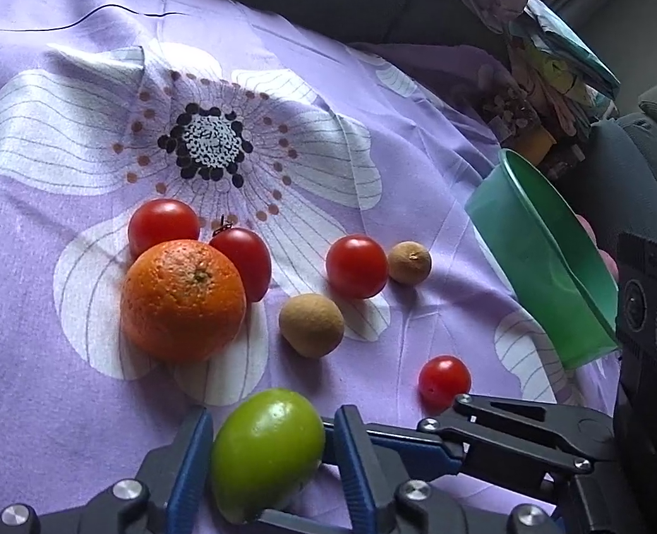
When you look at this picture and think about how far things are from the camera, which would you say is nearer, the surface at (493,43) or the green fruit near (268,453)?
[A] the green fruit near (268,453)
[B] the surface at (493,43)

A

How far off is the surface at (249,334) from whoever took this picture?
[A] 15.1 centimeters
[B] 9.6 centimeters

A

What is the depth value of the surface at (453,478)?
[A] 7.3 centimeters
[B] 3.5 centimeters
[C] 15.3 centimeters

C

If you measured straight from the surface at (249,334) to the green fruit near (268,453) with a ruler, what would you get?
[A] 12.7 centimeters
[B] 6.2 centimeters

B

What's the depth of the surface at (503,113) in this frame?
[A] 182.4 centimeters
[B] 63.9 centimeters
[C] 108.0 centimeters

B

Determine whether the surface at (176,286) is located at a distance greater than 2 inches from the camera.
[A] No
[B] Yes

B

